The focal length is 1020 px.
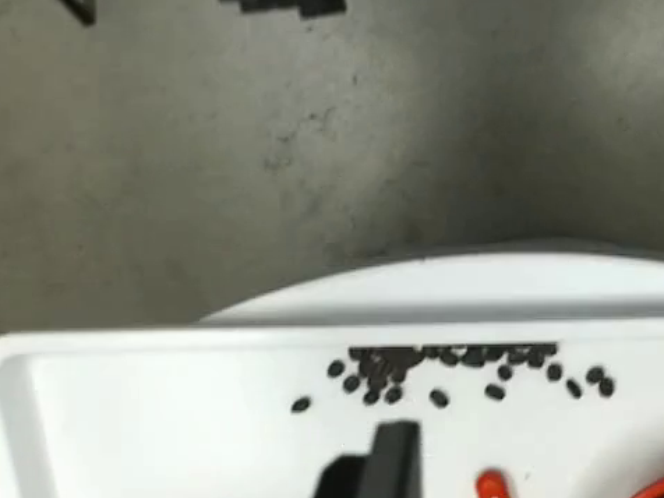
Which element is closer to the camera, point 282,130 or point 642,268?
point 642,268

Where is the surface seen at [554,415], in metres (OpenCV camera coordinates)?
(0.121, 0.090, 0.543)

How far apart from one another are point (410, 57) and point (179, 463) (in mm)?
769

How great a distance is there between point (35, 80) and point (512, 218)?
0.630 m

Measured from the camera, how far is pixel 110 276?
4.728 feet

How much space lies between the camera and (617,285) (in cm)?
51.8

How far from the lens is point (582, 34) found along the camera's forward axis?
119.8 centimetres

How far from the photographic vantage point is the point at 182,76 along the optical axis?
1.346 m

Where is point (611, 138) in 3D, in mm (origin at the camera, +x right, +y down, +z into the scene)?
(336, -134, 1214)

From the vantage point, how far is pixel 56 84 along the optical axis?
1.395 meters

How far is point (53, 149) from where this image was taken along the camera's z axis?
141.8 centimetres

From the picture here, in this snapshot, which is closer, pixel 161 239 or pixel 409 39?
pixel 409 39

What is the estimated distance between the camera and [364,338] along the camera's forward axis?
542mm

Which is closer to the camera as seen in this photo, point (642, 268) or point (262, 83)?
point (642, 268)

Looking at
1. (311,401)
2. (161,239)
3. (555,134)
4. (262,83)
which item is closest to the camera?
(311,401)

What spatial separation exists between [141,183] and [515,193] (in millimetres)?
486

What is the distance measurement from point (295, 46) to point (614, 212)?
1.440 ft

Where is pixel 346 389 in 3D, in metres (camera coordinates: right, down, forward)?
(0.008, 0.078, 0.568)

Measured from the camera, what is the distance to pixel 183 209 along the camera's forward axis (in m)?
1.389

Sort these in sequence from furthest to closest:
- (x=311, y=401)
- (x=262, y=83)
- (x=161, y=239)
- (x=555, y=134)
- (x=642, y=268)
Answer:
(x=161, y=239), (x=262, y=83), (x=555, y=134), (x=311, y=401), (x=642, y=268)

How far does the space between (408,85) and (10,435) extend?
78.0 cm

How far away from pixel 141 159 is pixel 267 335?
34.33 inches

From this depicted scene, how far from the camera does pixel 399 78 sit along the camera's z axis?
1.270 metres
